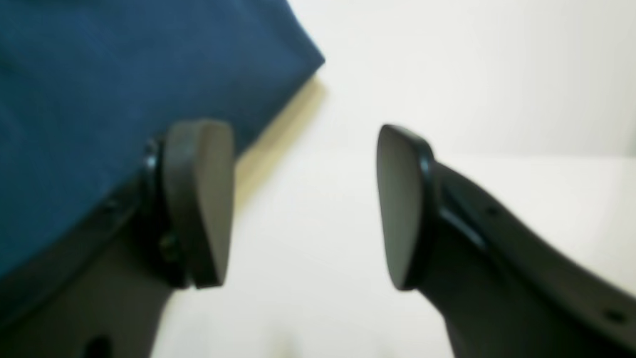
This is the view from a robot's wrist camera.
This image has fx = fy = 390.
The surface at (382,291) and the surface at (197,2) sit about 18.5 centimeters from each other.
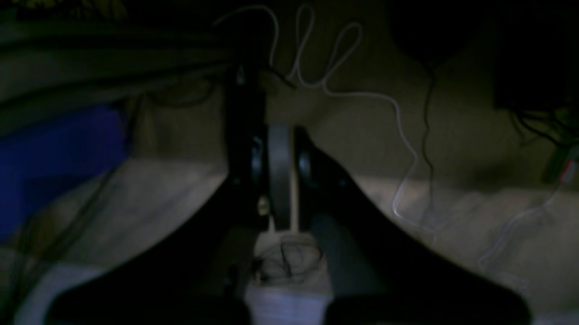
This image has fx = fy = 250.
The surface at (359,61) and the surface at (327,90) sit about 5.5 centimeters from each other.
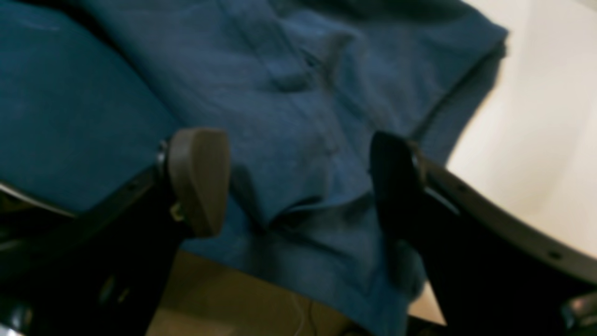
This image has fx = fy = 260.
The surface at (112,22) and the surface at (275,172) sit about 10.5 centimeters from each other.
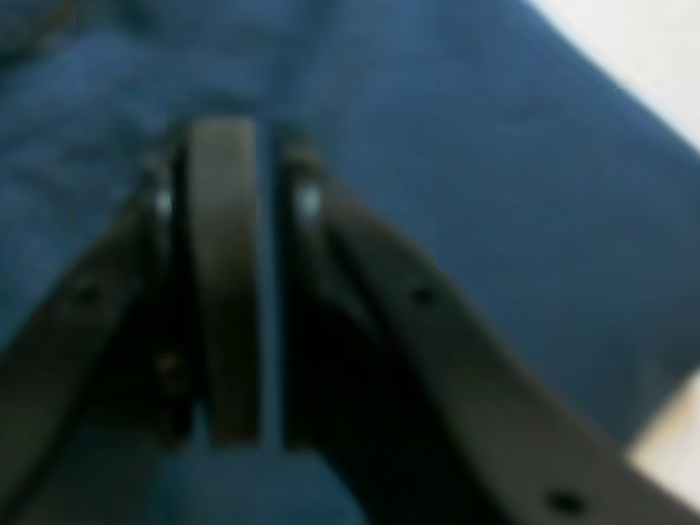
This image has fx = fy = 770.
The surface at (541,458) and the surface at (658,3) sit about 22.3 centimeters from each other.
